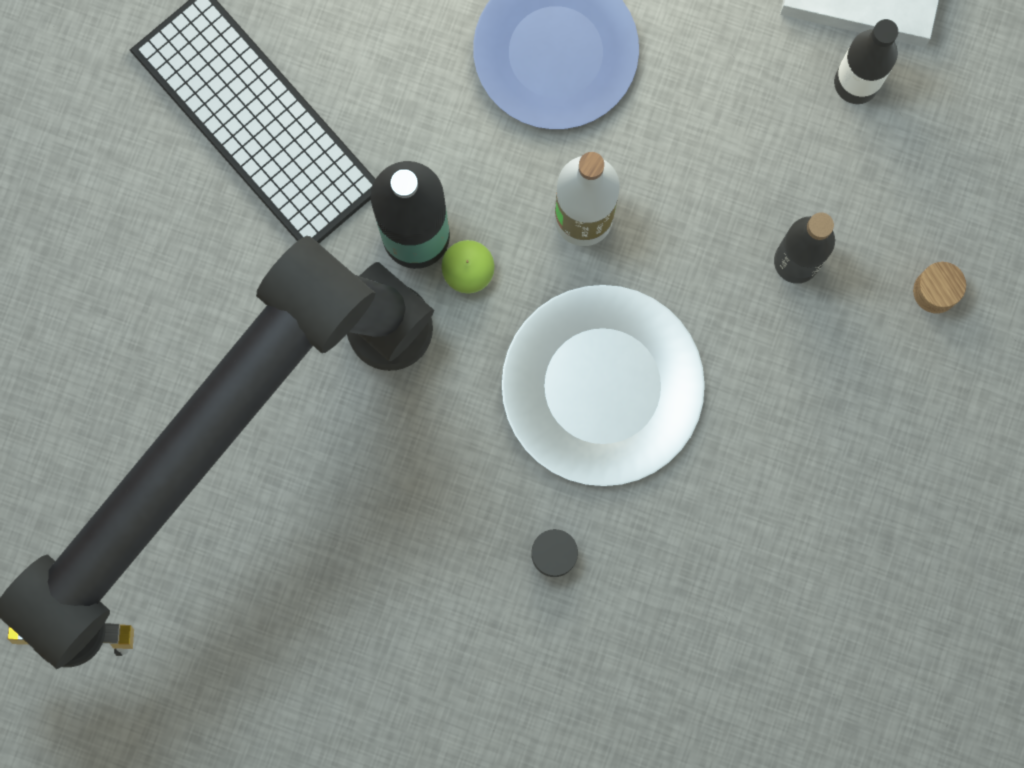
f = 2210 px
1. The plate @ (x=556, y=58) is how far from the camera? Tell me briefly.
Maybe 290cm.
2. distance from camera to the cylinder @ (x=554, y=553)? Answer in a sentence.
I'd estimate 278cm.
3. Based on this photo, what's the distance between the plate @ (x=556, y=58) and the bottle @ (x=867, y=63)? Tell me briefly.
About 42cm apart.
4. How far is the spot at pixel (x=255, y=105) from where the picture was taken? Tell me briefly.
Close to 288cm.
